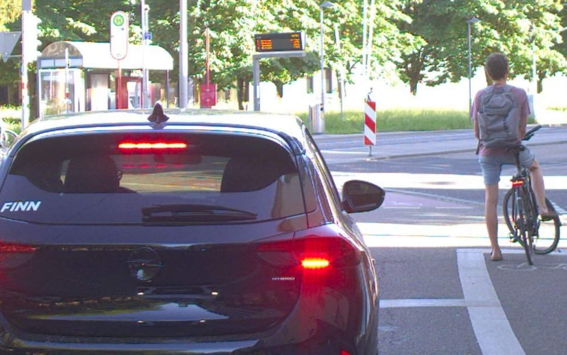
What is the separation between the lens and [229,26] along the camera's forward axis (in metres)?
76.1

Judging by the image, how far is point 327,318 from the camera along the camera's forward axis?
7.06 meters

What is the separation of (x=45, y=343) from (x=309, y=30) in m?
70.4

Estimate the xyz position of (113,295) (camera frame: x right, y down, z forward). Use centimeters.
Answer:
(-60, 41, 697)

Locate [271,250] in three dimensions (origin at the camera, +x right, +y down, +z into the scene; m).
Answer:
(-0.04, 0.26, 7.03)

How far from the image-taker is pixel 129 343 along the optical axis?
691 centimetres

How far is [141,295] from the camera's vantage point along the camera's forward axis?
6.98m

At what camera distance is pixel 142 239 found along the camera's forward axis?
7.00 meters

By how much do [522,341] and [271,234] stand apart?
18.1 ft

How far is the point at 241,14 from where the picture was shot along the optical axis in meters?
76.0

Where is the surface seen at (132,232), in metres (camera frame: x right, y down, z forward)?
(-0.54, 0.19, 7.01)

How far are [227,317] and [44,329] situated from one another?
65 centimetres

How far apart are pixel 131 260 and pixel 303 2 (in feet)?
239

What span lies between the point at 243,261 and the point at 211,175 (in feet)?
1.45

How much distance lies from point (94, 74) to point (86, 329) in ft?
172

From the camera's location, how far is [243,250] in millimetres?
6999

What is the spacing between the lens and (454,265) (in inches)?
687

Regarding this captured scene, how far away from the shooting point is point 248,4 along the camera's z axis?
75839 millimetres
